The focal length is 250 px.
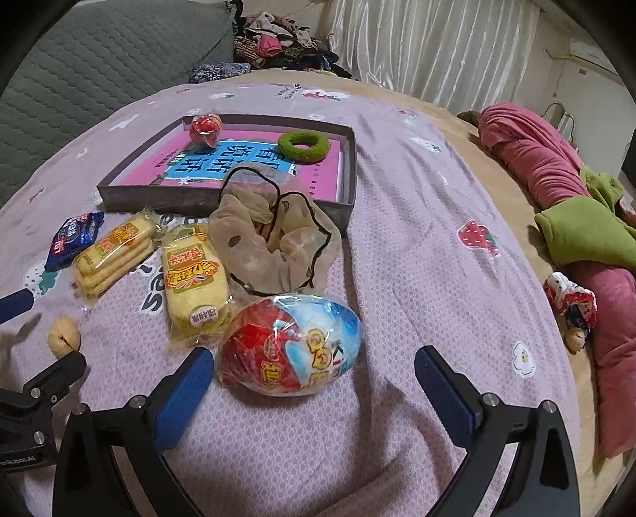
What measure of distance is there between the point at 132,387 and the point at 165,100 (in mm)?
771

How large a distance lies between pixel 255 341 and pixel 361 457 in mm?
90

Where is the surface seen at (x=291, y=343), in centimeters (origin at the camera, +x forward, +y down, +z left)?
(9.6, 2.6, 1.0)

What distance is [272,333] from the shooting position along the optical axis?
97 millimetres

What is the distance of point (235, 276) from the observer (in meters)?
0.14

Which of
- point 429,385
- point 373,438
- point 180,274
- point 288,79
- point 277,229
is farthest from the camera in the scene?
point 288,79

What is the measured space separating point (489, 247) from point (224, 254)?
0.28 meters

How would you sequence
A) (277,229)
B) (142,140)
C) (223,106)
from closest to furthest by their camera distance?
(277,229)
(142,140)
(223,106)

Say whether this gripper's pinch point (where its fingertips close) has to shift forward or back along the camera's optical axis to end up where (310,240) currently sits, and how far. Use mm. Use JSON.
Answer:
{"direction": "forward", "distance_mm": 33}

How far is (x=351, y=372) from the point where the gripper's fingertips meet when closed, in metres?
0.03

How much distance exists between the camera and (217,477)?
3.44 inches

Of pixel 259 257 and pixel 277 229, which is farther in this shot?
pixel 277 229

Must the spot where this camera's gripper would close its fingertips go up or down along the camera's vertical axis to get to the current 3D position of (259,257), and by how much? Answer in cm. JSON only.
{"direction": "up", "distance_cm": 4.9}

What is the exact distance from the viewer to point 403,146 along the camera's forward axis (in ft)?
1.26

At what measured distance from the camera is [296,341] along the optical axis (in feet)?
0.32

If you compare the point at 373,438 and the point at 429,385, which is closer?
the point at 429,385

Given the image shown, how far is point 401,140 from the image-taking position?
1.329 feet

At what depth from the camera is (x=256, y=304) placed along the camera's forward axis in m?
0.11

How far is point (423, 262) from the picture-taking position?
8.03 inches

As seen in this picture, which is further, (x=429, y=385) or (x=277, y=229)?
(x=277, y=229)

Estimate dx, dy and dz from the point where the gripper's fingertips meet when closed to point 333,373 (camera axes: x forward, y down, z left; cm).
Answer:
(-2.5, 0.7, -0.7)

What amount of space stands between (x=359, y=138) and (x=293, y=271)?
33.3cm

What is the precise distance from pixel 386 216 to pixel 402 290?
0.10 meters

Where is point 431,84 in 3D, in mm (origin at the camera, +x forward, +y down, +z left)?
(1678, -1956, -1175)

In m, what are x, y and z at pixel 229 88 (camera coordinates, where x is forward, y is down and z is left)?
(0.563, -0.602, 0.274)

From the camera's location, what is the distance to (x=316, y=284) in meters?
0.15

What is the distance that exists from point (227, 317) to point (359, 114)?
52.0 centimetres
